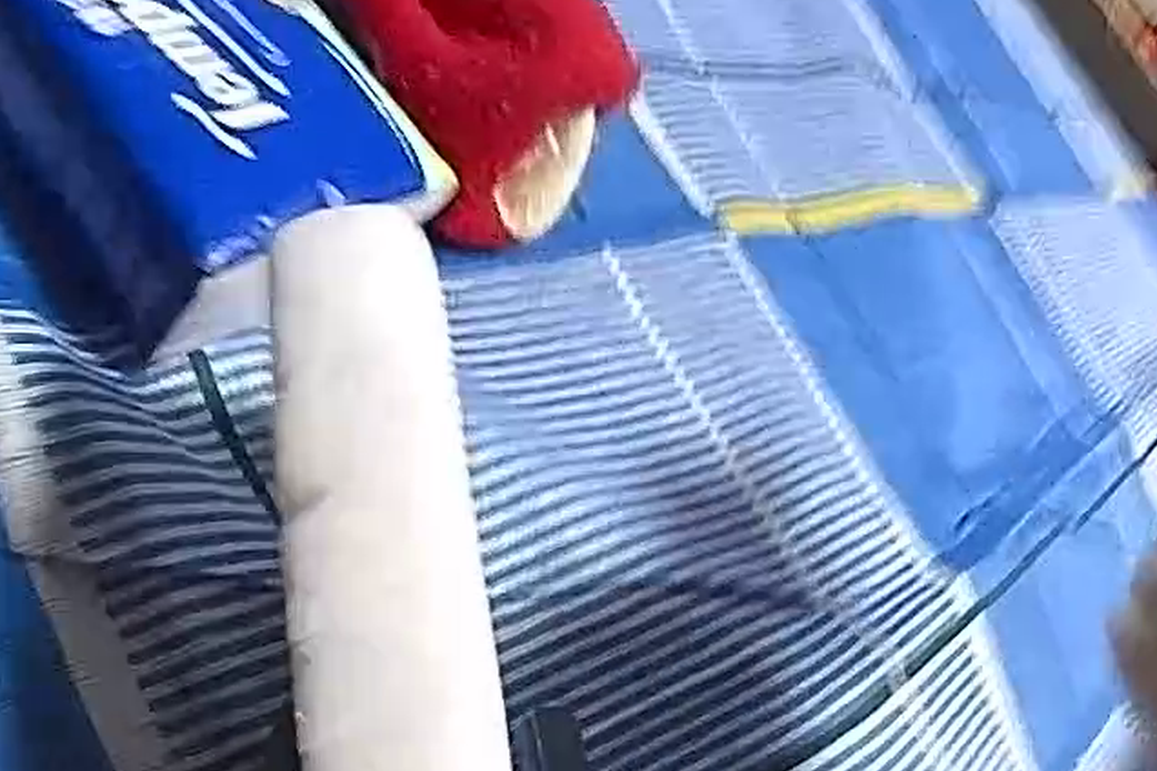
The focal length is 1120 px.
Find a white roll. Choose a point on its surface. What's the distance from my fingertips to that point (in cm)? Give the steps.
Where the fingertips would meet: pixel (419, 735), depth ~ 13.1 cm
White roll: pixel (386, 630), depth ~ 10.1 cm
Ahead = object depth - fingertip depth = 10.1 - 13.1 = -3.0 cm
Right of the fingertips ~ -0.3 cm
Down from the fingertips ~ -1.8 cm
Distance = sqrt(ahead**2 + right**2 + down**2) = sqrt((-3.0)**2 + (-0.3)**2 + (-1.8)**2) = 3.5 cm
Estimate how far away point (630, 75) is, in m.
0.20
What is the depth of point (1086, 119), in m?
0.50
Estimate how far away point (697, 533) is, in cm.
20.1
